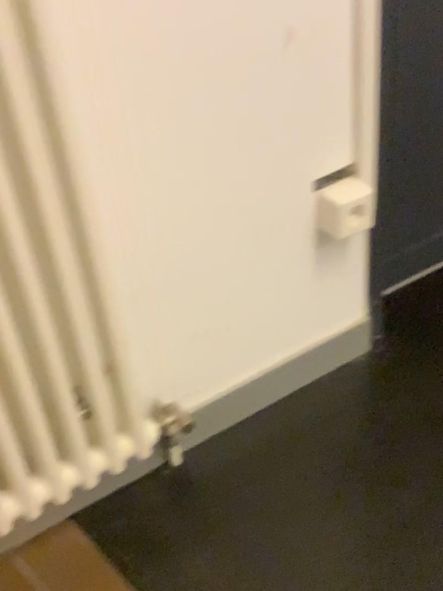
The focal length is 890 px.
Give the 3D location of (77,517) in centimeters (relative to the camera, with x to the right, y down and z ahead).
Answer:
(-24, 36, 145)

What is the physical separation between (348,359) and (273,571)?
475 millimetres

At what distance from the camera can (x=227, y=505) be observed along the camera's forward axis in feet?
4.68

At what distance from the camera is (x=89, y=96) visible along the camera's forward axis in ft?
3.72

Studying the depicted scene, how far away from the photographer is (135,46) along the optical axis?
3.74 ft

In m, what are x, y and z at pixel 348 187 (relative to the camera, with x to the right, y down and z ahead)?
(0.20, -0.17, 1.45)

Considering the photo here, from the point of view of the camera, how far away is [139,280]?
4.33ft

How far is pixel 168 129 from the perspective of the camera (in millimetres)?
1227

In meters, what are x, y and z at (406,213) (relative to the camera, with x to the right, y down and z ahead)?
(0.36, -0.16, 1.75)

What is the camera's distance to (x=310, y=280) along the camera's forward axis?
1523 millimetres

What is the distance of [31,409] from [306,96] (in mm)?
597

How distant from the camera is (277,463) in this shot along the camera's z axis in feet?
4.88

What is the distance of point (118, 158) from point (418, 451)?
0.70 metres

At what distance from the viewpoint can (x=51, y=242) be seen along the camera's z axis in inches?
43.6

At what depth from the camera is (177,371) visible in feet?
4.78
